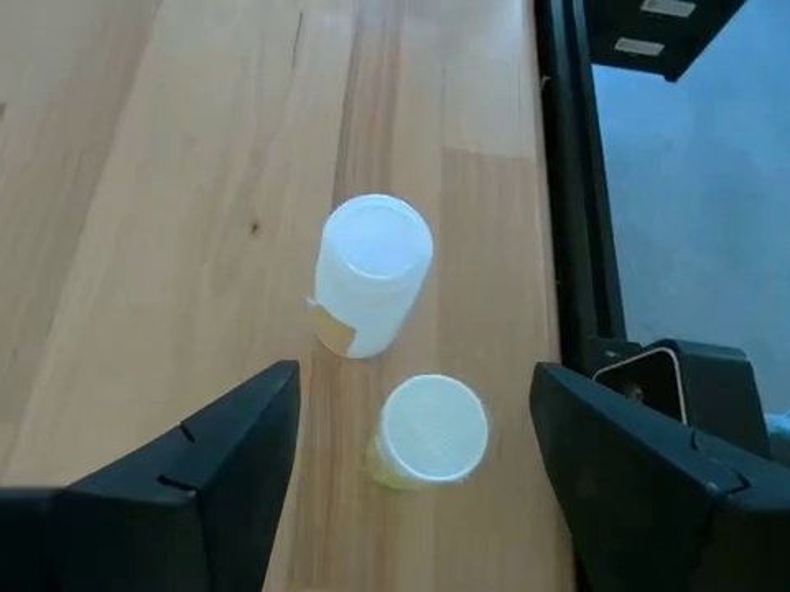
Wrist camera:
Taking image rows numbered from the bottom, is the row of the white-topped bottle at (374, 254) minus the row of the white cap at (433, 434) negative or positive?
positive
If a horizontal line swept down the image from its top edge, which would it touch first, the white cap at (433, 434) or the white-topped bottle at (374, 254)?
the white-topped bottle
